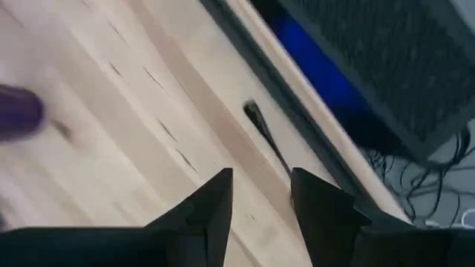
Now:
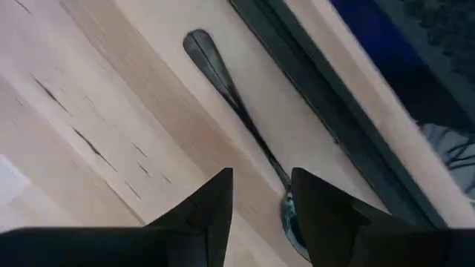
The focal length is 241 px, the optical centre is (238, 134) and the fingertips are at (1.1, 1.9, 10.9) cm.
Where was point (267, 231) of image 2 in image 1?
[282, 211]
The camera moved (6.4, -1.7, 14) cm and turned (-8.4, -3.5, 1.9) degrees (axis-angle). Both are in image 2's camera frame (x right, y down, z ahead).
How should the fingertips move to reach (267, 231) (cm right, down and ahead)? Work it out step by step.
In image 1: (282, 211)
Lens distortion: small
Without the rotation = (282, 211) rotated by (8.4, 3.5, -1.9) degrees = (298, 173)
Shift in y = 173 − 231 = -58 px
Pixels from centre = 173 − 134 = 39 px
Depth = (focal length × move down − pixels from centre × move ahead) ÷ shift = (241 × (-1.7) − 39 × 14) ÷ (-58) = (-409.7 − 546) ÷ (-58) = -955.7 ÷ (-58) = 16.5 cm
Right of the camera = (x − centre x) × depth ÷ focal length = (267 − 238) × 16.5 ÷ 241 = 2.0 cm
Down from the camera = (y − centre y) × depth ÷ focal length = (231 − 134) × 16.5 ÷ 241 = 6.6 cm
From the fingertips = (right, down, depth) − fingertips = (2.0, 6.6, 16.5) − (1.1, 1.9, 10.9) = (0.9, 4.7, 5.6) cm
Between the fingers? no
